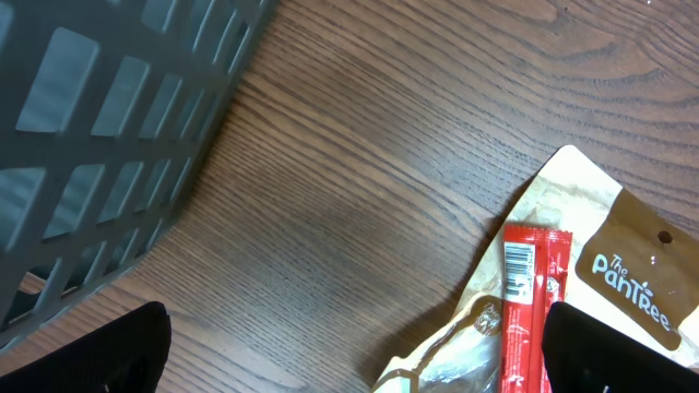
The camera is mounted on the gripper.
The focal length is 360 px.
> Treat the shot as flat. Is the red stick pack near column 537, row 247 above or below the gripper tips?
above
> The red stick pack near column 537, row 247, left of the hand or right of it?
right
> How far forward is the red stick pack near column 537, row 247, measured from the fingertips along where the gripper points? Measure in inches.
3.6
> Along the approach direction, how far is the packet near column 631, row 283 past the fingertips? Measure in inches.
3.4
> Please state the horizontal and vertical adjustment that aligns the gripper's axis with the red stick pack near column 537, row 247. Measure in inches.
right by 4.0, down by 1.5
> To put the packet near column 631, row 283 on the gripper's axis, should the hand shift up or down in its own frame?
down
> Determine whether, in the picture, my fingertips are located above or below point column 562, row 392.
above
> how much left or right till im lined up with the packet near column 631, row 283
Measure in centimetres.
right by 15.8
